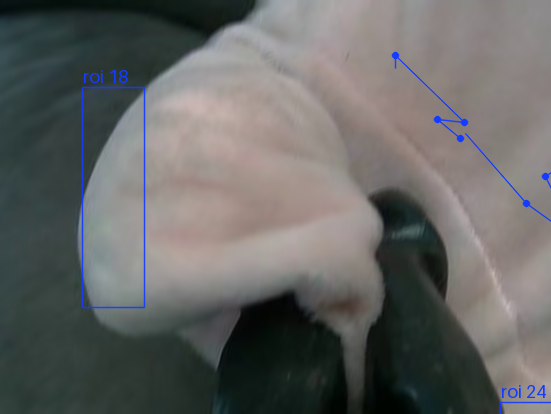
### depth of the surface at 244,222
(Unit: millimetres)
~62 mm

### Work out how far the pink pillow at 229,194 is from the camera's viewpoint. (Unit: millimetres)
~62 mm

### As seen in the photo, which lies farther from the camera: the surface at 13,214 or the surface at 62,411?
the surface at 13,214

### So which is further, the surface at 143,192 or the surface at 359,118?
the surface at 359,118

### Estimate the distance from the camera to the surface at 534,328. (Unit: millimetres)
~90 mm

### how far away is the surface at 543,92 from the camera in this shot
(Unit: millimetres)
~91 mm

